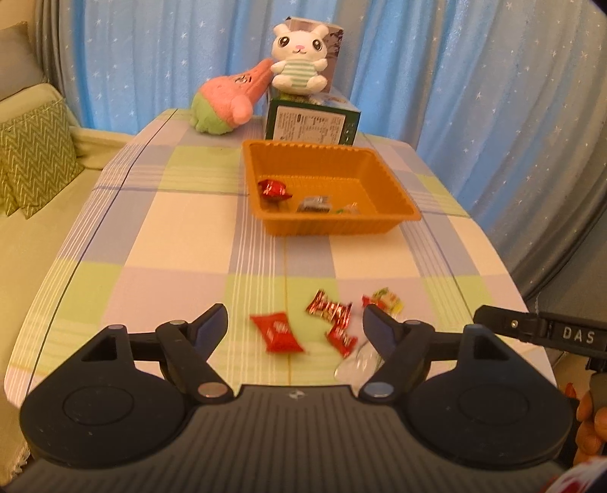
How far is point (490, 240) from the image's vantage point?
1.093m

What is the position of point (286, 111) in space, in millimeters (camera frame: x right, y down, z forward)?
(-20, -274, 558)

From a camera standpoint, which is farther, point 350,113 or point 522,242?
point 522,242

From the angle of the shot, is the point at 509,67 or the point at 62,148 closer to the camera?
the point at 509,67

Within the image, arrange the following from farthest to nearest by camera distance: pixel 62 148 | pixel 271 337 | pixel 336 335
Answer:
pixel 62 148 > pixel 336 335 > pixel 271 337

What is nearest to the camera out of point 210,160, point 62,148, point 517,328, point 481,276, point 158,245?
point 517,328

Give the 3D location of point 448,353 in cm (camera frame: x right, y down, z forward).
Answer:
(5.3, 3.9, 8.3)

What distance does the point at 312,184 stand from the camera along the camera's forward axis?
0.539m

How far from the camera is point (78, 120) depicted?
39.60 inches

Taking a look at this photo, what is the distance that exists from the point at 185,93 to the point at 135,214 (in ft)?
2.392

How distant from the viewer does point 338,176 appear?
22.46 inches

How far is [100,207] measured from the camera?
396 mm

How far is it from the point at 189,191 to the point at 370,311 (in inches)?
16.61

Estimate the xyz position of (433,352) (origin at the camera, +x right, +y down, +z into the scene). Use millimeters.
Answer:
(47, 39, 83)

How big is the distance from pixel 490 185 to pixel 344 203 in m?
0.842

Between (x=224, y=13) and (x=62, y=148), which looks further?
(x=62, y=148)

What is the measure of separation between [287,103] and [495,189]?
0.932 m

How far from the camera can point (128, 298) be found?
0.299m

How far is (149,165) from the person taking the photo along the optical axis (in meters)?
0.502

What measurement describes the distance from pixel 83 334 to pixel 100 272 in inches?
3.70

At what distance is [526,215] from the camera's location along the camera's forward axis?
923mm

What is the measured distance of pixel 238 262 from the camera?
0.378 metres

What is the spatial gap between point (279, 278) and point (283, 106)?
1.234 feet
